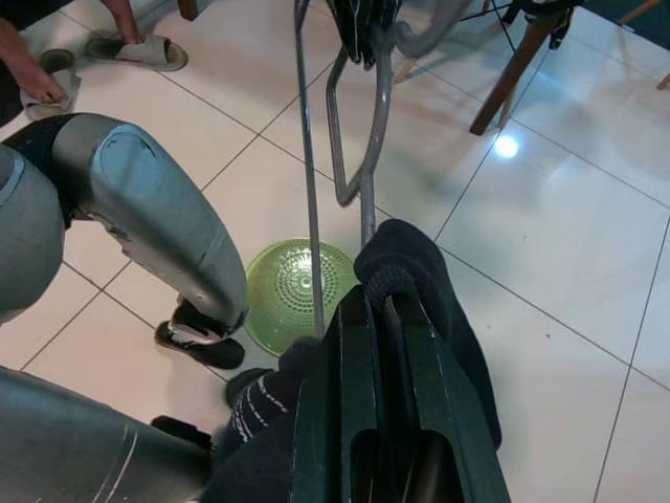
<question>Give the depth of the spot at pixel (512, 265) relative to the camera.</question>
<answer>Its depth is about 37.6 in.</answer>
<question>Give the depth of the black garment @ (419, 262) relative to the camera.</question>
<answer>About 4.4 in.</answer>
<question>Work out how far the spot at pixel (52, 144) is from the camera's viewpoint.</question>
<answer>11.3 in, roughly.</answer>
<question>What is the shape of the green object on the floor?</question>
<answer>Round</answer>
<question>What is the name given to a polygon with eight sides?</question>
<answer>An octagon</answer>
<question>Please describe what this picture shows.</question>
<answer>The picture shows a dark gripper and black fabric above a pale tiled floor, with grey metal rods, a green object, grey robotic limbs and a person's feet also in view.</answer>
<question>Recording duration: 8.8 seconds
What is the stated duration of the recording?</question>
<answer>The stated duration of the recording is 8.8 seconds.</answer>
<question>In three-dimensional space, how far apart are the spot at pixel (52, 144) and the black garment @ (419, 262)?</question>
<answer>About 11.4 in.</answer>
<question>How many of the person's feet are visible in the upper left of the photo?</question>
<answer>Two feet are visible.</answer>
